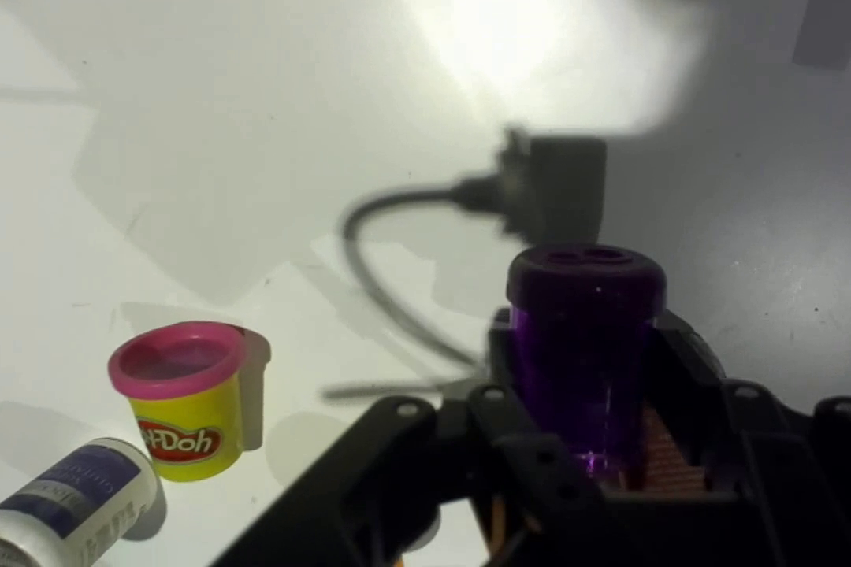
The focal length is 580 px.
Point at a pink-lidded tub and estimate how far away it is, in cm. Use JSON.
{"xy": [183, 405], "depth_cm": 22.8}
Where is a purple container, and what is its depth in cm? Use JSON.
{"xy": [585, 288], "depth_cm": 15.0}
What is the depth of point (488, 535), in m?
0.113
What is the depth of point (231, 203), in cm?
24.7
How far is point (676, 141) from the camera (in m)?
0.217
